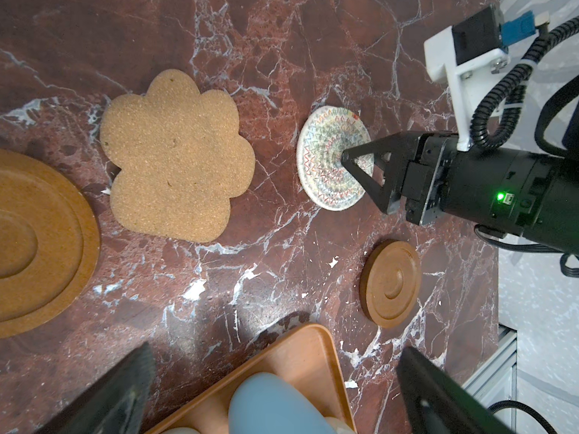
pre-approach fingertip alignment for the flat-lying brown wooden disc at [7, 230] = Left 16 cm, up 1 cm
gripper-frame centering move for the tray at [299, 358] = Right 3 cm, down 17 cm
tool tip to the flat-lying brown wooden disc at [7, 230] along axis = 8 cm
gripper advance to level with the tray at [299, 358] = 12 cm
